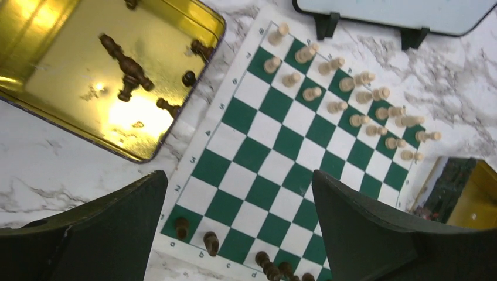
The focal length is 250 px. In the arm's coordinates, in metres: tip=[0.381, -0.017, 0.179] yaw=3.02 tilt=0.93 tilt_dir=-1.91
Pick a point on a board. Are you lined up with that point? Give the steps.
Board: pixel (269, 137)
Where the gripper would land if lowered straight down: (205, 162)
Offset right in the picture ≈ 0.081 m
Offset up in the picture ≈ 0.031 m
Picture right, in the arm's axes = (cos(yaw), sin(yaw)) = (cos(3.02), sin(3.02)) = (-0.993, 0.121)
Picture up, in the arm's axes = (-sin(yaw), cos(yaw)) = (-0.121, -0.993)
Move = offset right · picture right + offset up · picture up = 0.081 · (-0.993, 0.121) + 0.031 · (-0.121, -0.993) = (-0.084, -0.021) m
New position = tip + move = (0.381, -0.017) + (-0.084, -0.021) = (0.297, -0.038) m
Distance to move = √((-0.084)² + (-0.021)²) = 0.087 m
Lined up (within 0.02 m)? 0.087 ≥ 0.02, so no
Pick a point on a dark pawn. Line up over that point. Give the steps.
Dark pawn: pixel (130, 82)
Where the gripper would land if lowered straight down: (205, 162)
Offset right in the picture ≈ -0.082 m
Offset up in the picture ≈ 0.087 m
Picture right, in the arm's axes = (cos(yaw), sin(yaw)) = (cos(3.02), sin(3.02)) = (-0.993, 0.121)
Picture up, in the arm's axes = (-sin(yaw), cos(yaw)) = (-0.121, -0.993)
Move = offset right · picture right + offset up · picture up = -0.082 · (-0.993, 0.121) + 0.087 · (-0.121, -0.993) = (0.071, -0.096) m
New position = tip + move = (0.381, -0.017) + (0.071, -0.096) = (0.452, -0.113) m
Distance to move = √(0.071² + (-0.096)²) = 0.119 m
Lined up before the move (within 0.02 m)? 0.119 ≥ 0.02, so no
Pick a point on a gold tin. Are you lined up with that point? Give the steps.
Gold tin: pixel (61, 73)
Where the gripper would land if lowered straight down: (205, 162)
Offset right in the picture ≈ -0.149 m
Offset up in the picture ≈ 0.094 m
Picture right, in the arm's axes = (cos(yaw), sin(yaw)) = (cos(3.02), sin(3.02)) = (-0.993, 0.121)
Picture up, in the arm's axes = (-sin(yaw), cos(yaw)) = (-0.121, -0.993)
Move = offset right · picture right + offset up · picture up = -0.149 · (-0.993, 0.121) + 0.094 · (-0.121, -0.993) = (0.137, -0.111) m
New position = tip + move = (0.381, -0.017) + (0.137, -0.111) = (0.518, -0.128) m
Distance to move = √(0.137² + (-0.111)²) = 0.176 m
Lined up (within 0.02 m)? 0.176 ≥ 0.02, so no
